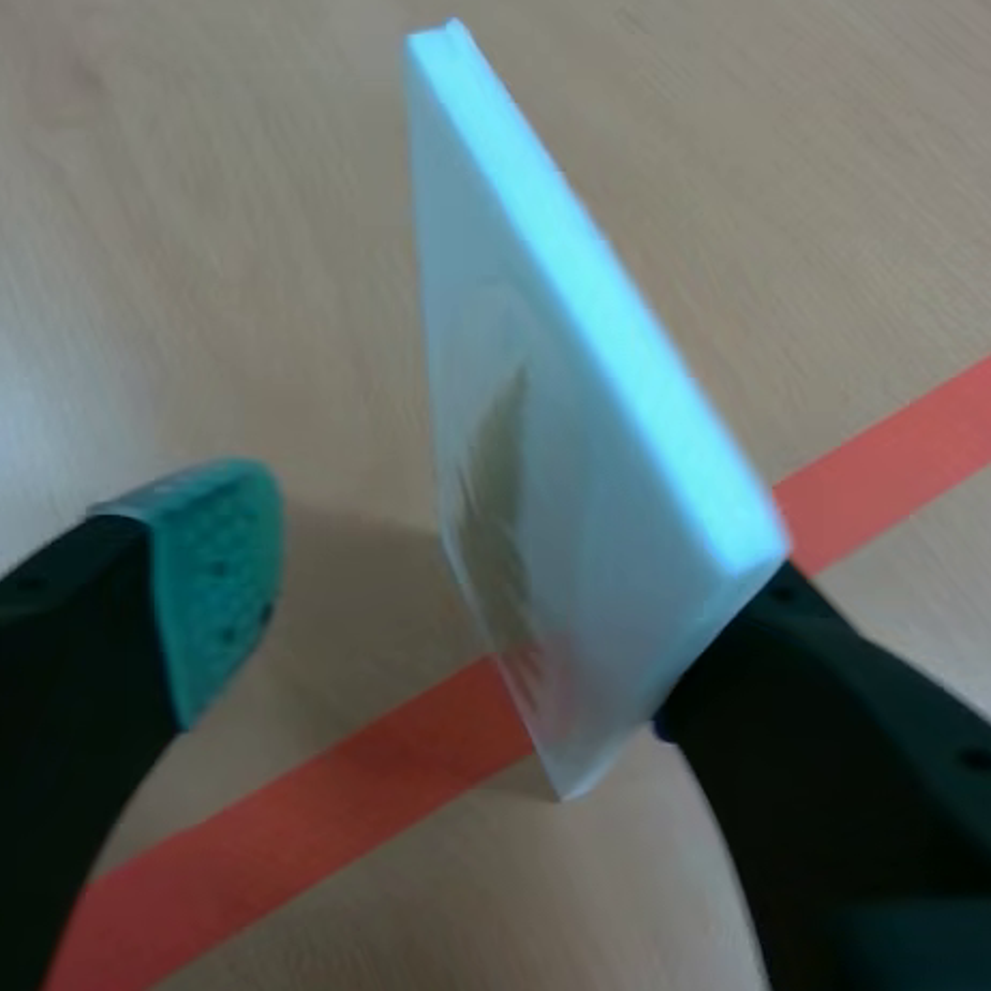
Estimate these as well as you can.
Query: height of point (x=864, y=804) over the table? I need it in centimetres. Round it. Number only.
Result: 8
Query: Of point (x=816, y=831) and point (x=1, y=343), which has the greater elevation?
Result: point (x=816, y=831)
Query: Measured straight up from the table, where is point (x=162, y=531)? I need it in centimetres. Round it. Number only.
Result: 6
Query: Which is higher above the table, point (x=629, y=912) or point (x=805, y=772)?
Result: point (x=805, y=772)
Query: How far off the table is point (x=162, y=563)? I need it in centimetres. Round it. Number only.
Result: 6
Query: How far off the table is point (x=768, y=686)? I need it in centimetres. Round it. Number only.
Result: 6
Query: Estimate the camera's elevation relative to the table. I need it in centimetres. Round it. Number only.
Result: 16
